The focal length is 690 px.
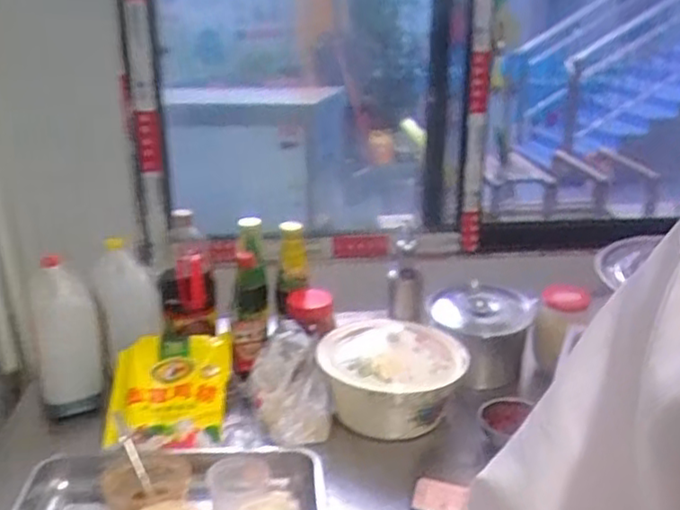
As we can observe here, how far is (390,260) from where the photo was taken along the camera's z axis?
146.6 cm

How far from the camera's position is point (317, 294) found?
116.0 centimetres

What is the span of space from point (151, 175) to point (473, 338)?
0.70 m

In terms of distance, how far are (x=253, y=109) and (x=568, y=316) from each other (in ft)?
2.75

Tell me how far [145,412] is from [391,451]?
367 mm

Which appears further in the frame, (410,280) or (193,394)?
(410,280)

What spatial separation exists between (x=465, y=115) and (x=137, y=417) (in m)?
0.98

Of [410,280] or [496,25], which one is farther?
[496,25]

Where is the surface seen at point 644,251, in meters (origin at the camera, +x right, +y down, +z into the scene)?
(0.596, -0.006, 1.346)

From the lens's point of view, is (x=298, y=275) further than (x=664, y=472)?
Yes

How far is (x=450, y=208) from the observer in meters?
1.68

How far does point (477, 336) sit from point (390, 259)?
0.36 m

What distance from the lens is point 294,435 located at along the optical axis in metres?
0.97

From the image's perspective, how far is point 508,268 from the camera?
4.757ft

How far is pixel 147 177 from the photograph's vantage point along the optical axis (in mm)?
1335

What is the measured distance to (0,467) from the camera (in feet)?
3.29

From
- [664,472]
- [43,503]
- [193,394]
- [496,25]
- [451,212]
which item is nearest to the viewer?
[664,472]

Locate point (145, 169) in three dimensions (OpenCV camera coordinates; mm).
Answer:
(-371, -164, 1316)

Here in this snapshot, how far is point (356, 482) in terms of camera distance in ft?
3.09

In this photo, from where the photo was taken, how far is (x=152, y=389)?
1.02 metres

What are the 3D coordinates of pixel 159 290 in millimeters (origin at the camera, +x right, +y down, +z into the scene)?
(-300, 59, 1143)

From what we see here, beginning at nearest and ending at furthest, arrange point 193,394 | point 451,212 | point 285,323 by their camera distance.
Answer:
point 193,394 → point 285,323 → point 451,212

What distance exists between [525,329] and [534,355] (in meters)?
0.07
